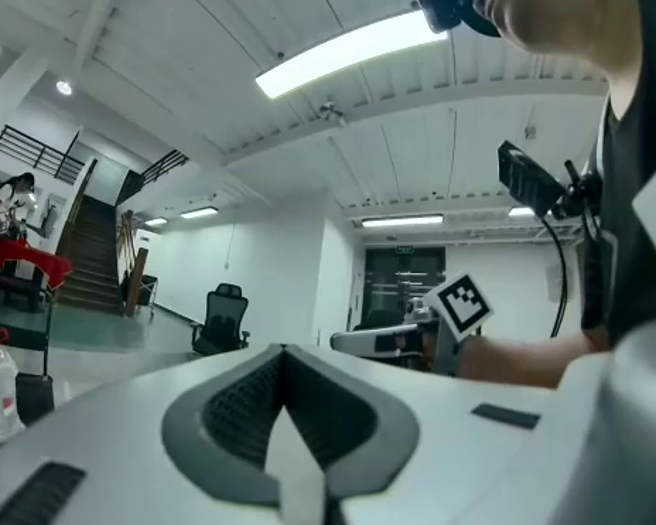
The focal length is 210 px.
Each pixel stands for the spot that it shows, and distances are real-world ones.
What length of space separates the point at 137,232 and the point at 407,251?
6744mm

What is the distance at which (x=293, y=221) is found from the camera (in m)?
3.285

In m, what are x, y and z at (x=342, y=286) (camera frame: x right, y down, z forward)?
(0.262, 0.421, 3.780)

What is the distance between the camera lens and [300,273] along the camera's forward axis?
3032mm

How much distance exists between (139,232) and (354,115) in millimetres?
5952

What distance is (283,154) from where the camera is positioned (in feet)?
7.951

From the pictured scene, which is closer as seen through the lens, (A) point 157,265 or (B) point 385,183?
(B) point 385,183

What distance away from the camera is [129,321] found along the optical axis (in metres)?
2.429

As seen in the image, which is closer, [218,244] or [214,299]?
[214,299]

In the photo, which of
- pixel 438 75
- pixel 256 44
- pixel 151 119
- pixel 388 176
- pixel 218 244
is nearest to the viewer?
pixel 256 44

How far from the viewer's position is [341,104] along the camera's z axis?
1.677 m

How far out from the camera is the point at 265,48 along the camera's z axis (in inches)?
43.72

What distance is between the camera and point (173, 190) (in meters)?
3.004

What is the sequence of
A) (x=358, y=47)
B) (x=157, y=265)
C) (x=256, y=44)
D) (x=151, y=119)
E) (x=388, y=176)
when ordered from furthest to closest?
(x=157, y=265)
(x=388, y=176)
(x=151, y=119)
(x=256, y=44)
(x=358, y=47)

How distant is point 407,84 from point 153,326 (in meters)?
4.537

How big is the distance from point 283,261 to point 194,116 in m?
2.285

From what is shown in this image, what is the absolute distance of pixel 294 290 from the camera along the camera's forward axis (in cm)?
300.8

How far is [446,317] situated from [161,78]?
8.454 ft

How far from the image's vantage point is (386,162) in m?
2.480

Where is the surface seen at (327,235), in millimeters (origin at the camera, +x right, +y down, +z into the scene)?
(-6, -399, 3186)

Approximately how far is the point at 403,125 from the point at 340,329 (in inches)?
123.62

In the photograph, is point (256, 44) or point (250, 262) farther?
point (250, 262)

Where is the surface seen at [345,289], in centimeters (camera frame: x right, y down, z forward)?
(32.4, 48.9, 393.5)
